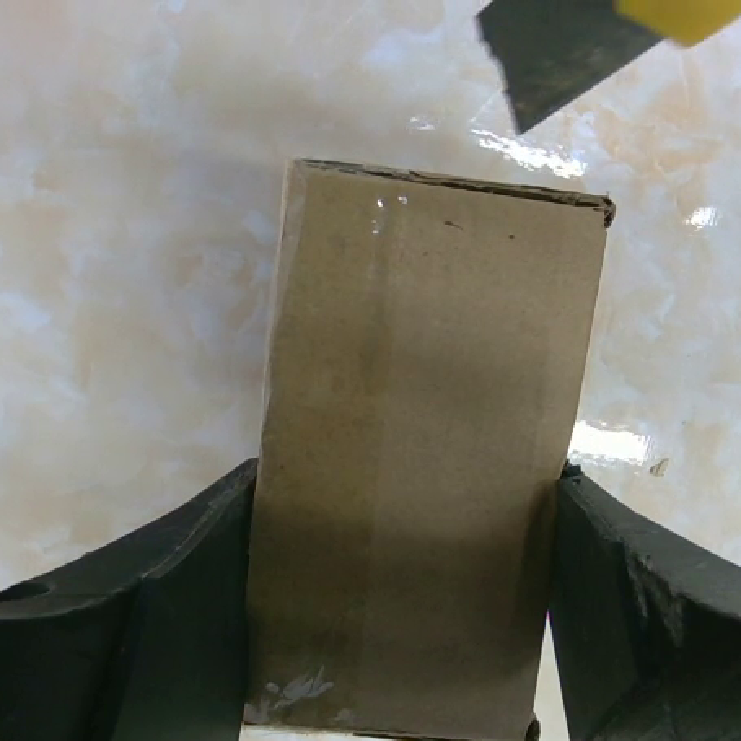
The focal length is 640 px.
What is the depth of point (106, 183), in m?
0.207
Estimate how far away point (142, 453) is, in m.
0.218
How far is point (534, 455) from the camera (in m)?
0.120
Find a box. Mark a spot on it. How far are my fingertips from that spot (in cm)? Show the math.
Where the fingertips would meet: at (403, 473), depth ≈ 14.9 cm
Box: at (435, 297), depth ≈ 11.6 cm
Forward = object depth − fingertip depth = 11.6 − 14.9 = -3.3 cm
Right of the fingertips ≈ 0.6 cm
Down from the fingertips ≈ -3.6 cm
Straight-line distance = √(forward² + right² + down²) = √((-3.3)² + 0.6² + (-3.6)²) = 4.9 cm
